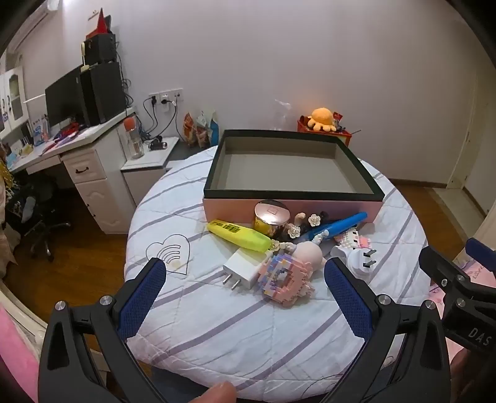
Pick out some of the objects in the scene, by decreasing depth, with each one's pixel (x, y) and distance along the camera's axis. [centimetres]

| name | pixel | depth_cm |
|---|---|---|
| orange octopus plush toy | [321, 118] | 103.2 |
| clear plastic bottle | [135, 143] | 99.7 |
| pink open box | [308, 173] | 38.5 |
| blue marker pen | [334, 228] | 23.4 |
| round metallic jar | [271, 217] | 23.0 |
| yellow highlighter | [246, 238] | 22.3 |
| white power adapter | [243, 267] | 21.1 |
| white power adapter | [359, 261] | 17.5 |

